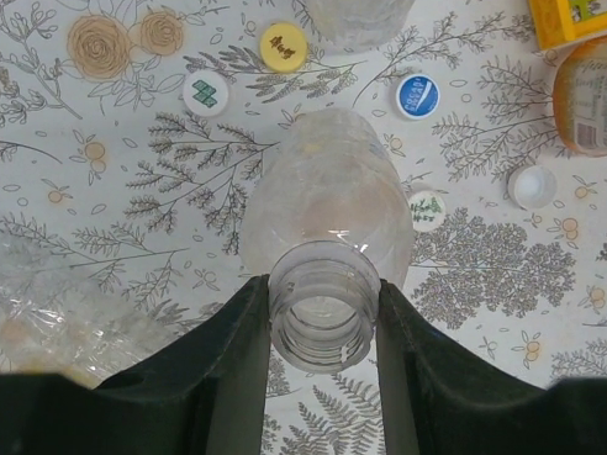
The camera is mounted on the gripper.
**Which of these is closer to the viewer: the uncapped bottle or the blue cap at column 415, row 96?**
the uncapped bottle

**Width of the yellow cap at column 283, row 46 greater than 2 inches? Answer yes or no.**
no

**check: width of the white cap at column 533, row 186 < 2.7 inches? Answer yes or no.**
yes

